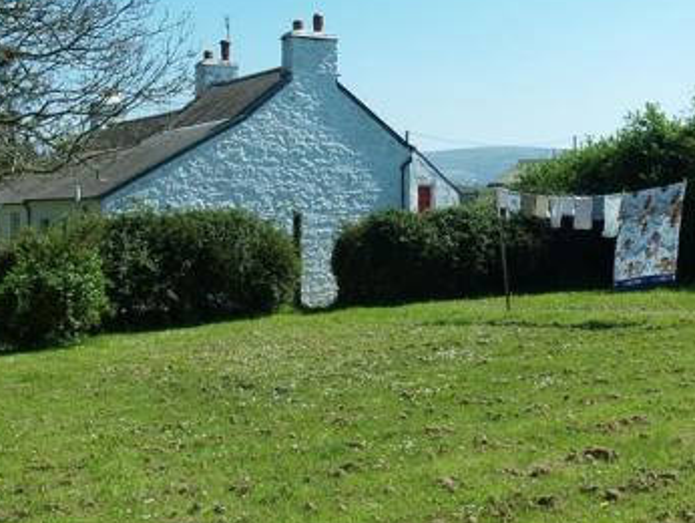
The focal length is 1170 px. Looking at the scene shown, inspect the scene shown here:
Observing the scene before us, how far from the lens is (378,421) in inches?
421

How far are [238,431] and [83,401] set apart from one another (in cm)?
346

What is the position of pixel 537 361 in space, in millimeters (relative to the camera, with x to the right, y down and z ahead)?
(2320, 1215, 14180)

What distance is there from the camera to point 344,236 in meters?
28.0

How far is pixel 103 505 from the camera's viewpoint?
27.1ft

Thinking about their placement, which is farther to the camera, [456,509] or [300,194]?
[300,194]

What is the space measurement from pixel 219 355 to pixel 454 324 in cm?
446

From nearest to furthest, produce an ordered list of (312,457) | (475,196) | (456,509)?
(456,509), (312,457), (475,196)

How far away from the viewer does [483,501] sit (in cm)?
755

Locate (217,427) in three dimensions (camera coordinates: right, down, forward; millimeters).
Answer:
(-1196, 1544, 11099)

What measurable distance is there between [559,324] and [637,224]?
413 cm

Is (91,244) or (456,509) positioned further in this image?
(91,244)

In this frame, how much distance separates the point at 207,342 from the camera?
19.9m

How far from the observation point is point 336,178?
32.5 m

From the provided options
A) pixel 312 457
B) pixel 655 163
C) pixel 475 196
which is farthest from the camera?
pixel 475 196

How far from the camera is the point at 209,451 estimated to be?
32.5ft

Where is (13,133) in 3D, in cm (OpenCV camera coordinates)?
(-386, -148, 1396)

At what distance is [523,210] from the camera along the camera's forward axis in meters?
24.7

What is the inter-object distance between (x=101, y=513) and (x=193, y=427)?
10.4ft

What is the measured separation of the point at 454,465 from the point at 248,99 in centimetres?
2488

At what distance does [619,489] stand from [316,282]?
81.0ft

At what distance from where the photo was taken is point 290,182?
3194 centimetres

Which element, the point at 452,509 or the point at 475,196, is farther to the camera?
the point at 475,196
